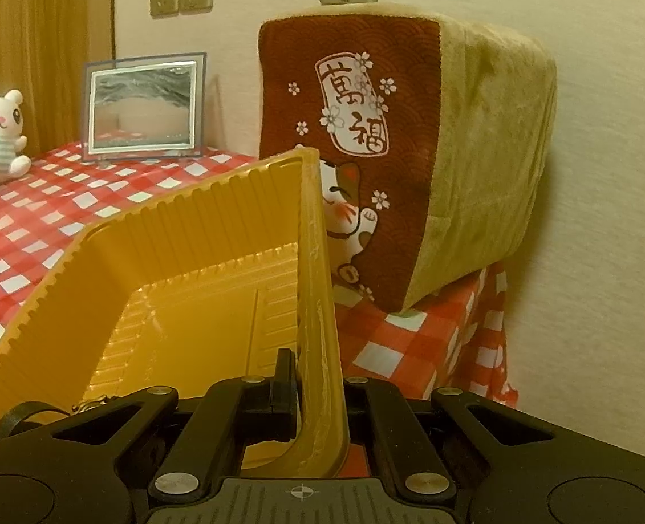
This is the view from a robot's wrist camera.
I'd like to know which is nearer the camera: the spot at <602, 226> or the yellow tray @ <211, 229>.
the yellow tray @ <211, 229>
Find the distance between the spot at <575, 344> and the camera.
51cm
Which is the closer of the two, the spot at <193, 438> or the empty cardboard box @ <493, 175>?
can't see any empty cardboard box
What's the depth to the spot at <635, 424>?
48cm
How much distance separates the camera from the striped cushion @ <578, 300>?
no striped cushion in view
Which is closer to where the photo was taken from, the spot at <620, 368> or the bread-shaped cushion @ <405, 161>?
the bread-shaped cushion @ <405, 161>
